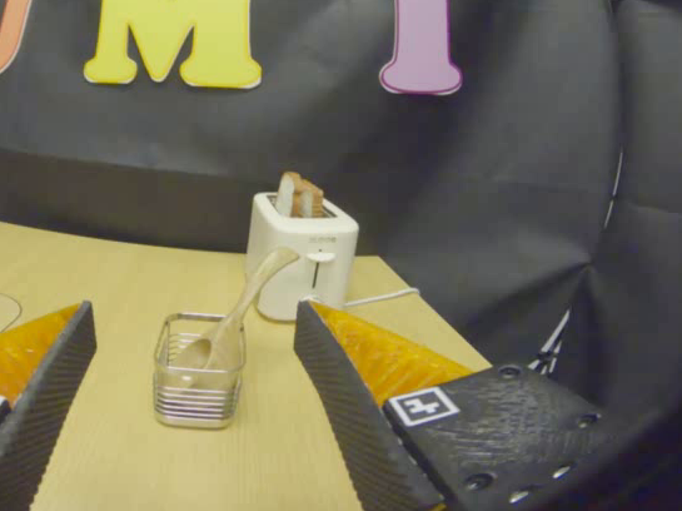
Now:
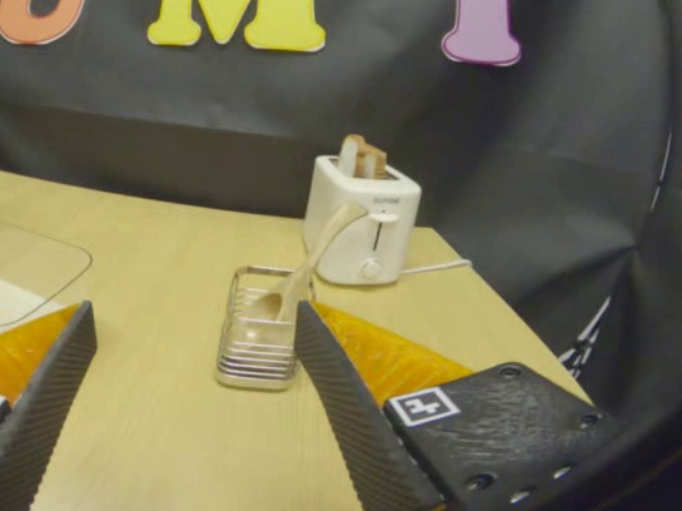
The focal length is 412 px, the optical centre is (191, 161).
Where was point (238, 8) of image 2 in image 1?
[174, 44]
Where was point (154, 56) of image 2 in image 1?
[91, 94]
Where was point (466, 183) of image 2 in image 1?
[409, 213]
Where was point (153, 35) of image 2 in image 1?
[89, 73]
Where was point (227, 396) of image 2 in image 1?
[168, 434]
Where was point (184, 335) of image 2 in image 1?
[123, 380]
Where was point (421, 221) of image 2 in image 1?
[362, 254]
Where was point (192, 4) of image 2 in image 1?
[128, 40]
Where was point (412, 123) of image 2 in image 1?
[350, 157]
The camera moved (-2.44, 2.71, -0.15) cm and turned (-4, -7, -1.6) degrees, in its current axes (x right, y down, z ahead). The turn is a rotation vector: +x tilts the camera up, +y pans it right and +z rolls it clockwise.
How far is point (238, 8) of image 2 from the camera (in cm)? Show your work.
In image 1: (174, 44)
Lens distortion: too large to triangulate
Depth: about 73.8 cm
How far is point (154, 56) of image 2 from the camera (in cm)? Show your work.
In image 1: (91, 94)
Lens distortion: too large to triangulate
Depth: about 81.6 cm
